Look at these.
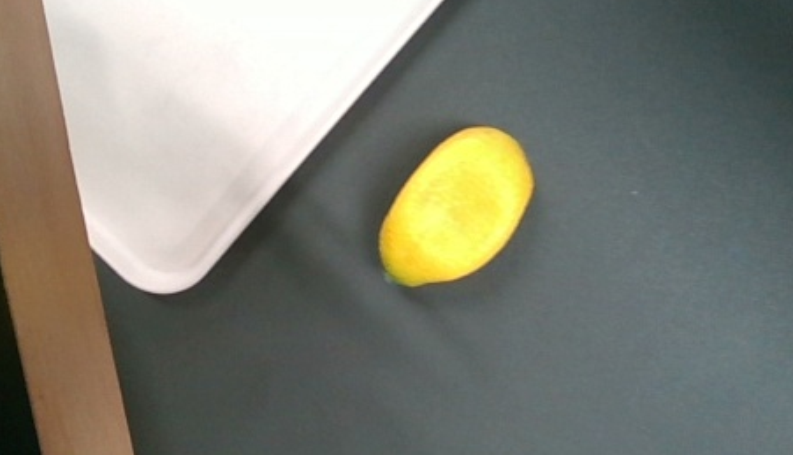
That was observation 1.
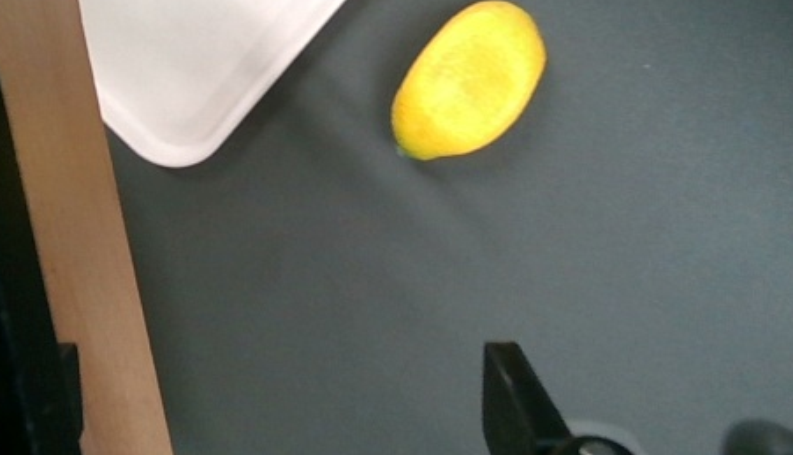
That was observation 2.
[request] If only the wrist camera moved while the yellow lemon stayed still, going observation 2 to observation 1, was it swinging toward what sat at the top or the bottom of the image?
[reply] The top
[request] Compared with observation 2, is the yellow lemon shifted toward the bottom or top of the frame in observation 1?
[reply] Bottom
